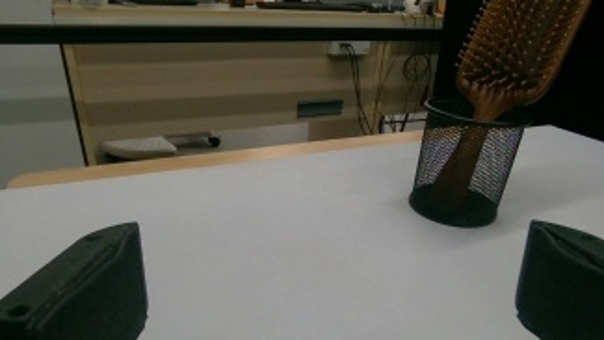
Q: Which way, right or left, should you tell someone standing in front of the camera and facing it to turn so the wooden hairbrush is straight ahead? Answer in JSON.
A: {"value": "left"}
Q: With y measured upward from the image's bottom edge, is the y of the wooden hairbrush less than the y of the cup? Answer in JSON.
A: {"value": "no"}
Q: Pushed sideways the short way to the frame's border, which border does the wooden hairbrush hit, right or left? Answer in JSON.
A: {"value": "right"}
